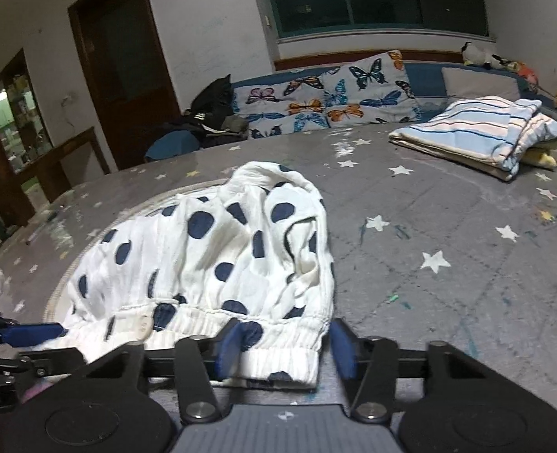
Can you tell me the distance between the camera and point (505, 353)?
11.9cm

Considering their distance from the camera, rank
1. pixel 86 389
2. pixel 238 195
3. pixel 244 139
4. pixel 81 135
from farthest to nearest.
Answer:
pixel 81 135 > pixel 244 139 > pixel 238 195 > pixel 86 389

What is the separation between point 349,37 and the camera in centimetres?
203.6

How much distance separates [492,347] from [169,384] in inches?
7.45

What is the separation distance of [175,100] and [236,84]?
22.95 inches

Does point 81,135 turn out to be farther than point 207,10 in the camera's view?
Yes

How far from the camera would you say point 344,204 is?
0.938 feet

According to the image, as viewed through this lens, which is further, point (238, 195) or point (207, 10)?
point (207, 10)

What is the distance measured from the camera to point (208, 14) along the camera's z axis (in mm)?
1649

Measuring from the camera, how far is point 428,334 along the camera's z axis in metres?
0.147

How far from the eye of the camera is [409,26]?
1987 mm

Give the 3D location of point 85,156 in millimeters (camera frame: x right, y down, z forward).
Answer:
(-1938, -751, 2419)

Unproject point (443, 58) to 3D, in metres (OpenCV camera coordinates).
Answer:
(1.251, -1.348, 1.721)

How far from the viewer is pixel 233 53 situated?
182.1 centimetres

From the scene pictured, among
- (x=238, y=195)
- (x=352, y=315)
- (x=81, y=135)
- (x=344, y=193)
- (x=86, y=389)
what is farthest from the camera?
(x=81, y=135)

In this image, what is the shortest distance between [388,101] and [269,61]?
87.1 cm

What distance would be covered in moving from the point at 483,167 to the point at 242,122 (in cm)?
149.2

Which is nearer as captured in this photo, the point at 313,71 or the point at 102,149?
the point at 313,71

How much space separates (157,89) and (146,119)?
0.999 ft

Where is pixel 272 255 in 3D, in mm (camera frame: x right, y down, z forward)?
(-4, 19, 188)

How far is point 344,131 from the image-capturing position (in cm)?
49.1

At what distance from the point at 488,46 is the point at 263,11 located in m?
2.007

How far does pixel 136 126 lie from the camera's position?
2.372 meters
